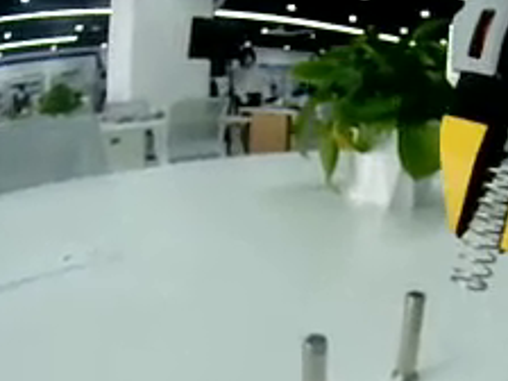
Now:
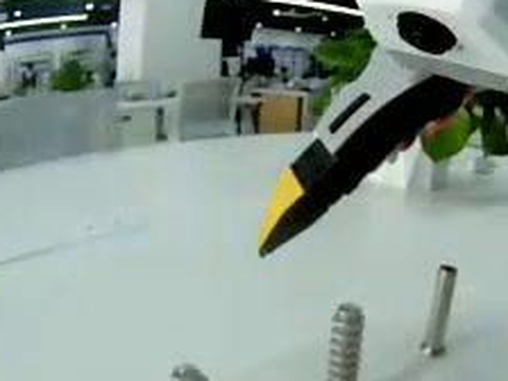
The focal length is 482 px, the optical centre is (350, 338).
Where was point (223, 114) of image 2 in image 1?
[212, 134]
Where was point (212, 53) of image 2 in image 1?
[200, 73]
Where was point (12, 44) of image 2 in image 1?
[3, 65]
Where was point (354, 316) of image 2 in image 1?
[320, 346]
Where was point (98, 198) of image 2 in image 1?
[82, 225]
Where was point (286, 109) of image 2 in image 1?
[275, 128]
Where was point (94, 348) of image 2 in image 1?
[69, 380]
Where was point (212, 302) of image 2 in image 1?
[187, 331]
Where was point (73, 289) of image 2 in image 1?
[52, 319]
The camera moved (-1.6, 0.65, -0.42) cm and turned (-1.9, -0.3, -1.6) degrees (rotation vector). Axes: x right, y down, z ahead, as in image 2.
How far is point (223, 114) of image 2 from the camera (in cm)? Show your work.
Match in image 1: (212, 134)
Lens distortion: too large to triangulate
Estimated depth ≈ 288.4 cm
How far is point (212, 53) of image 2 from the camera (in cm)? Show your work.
Match in image 1: (200, 73)
Lens distortion: too large to triangulate
Estimated depth ≈ 429.7 cm
